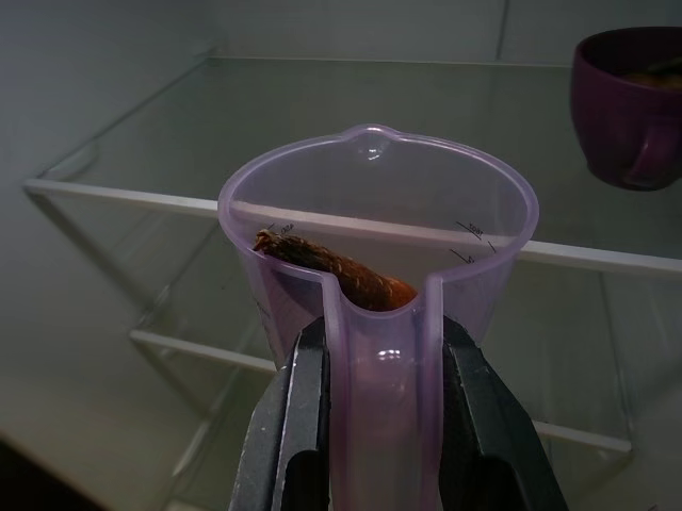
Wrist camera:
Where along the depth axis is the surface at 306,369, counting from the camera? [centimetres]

Roughly 8 cm.

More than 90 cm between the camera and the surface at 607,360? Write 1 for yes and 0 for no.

0

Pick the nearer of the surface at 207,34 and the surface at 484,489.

The surface at 484,489.

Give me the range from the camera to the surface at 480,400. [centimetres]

Roughly 7 cm.

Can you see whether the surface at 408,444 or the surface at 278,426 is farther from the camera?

The surface at 408,444.

